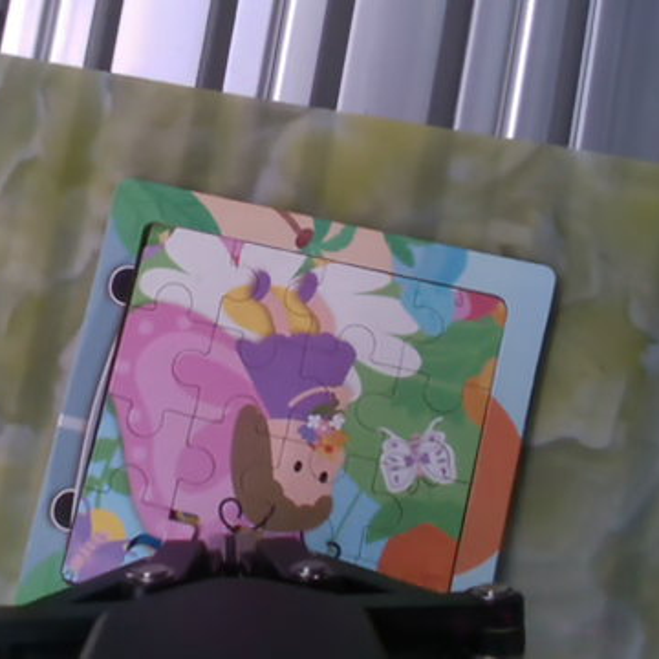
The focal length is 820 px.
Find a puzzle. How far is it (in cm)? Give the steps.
Pixel: (304, 409)
Edge pixels: (71, 384), (514, 476)
Size in the image = √((514 - 71)² + (476 - 384)²) = 452 px
Real size ≈ 14.8 cm
Distance = focal length · real size / size in the image = 820 · 14.8 / 452 = 26.8 cm
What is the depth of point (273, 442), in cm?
27.1
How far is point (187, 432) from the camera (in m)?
0.273
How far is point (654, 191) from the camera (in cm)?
27.6
